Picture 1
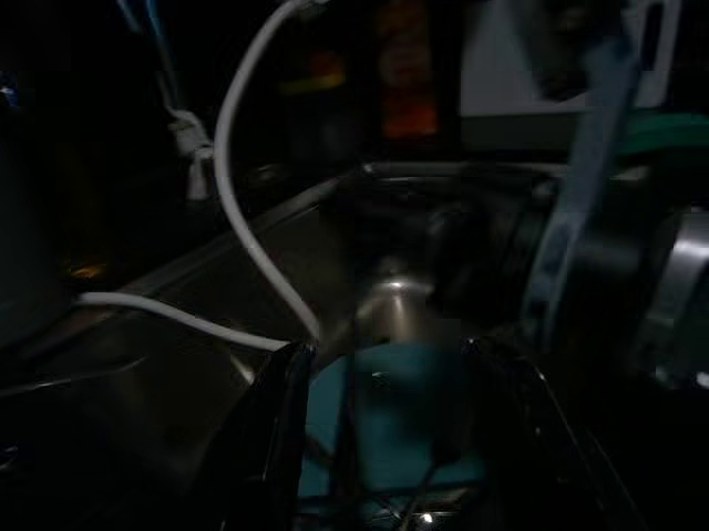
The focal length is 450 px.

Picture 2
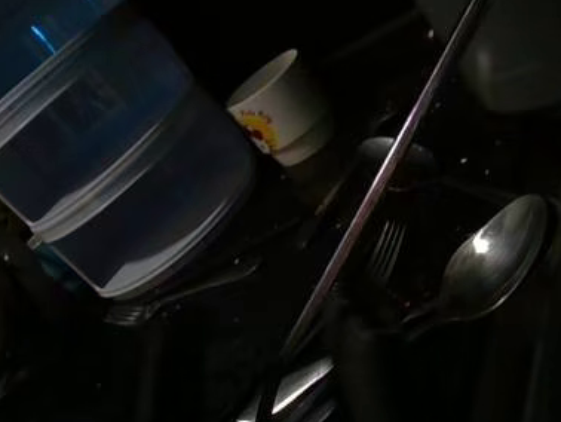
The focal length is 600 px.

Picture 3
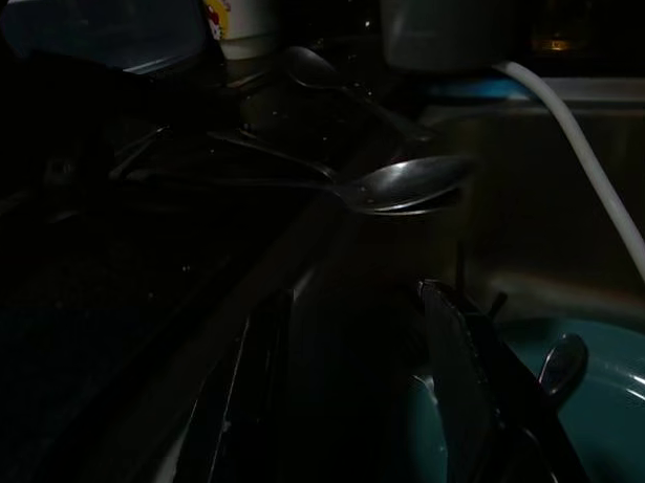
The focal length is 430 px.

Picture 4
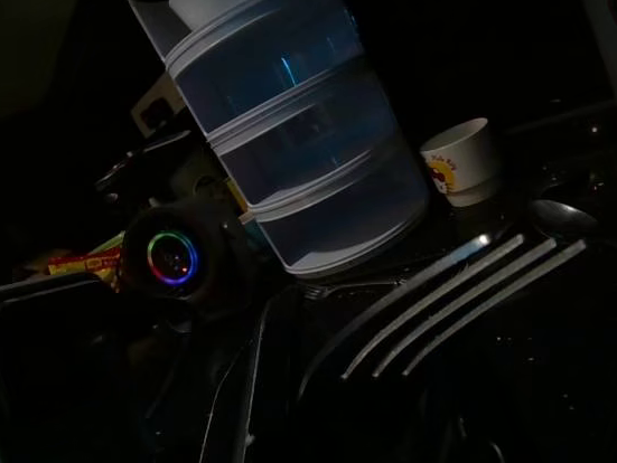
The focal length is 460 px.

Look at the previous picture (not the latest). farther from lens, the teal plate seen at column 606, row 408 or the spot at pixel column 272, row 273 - the teal plate seen at column 606, row 408
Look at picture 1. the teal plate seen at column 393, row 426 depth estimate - 39 centimeters
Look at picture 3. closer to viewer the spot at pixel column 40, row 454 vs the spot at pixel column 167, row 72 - the spot at pixel column 40, row 454
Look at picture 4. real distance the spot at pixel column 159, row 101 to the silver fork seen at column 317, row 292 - 72 centimeters
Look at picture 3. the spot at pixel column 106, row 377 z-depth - 14 centimeters
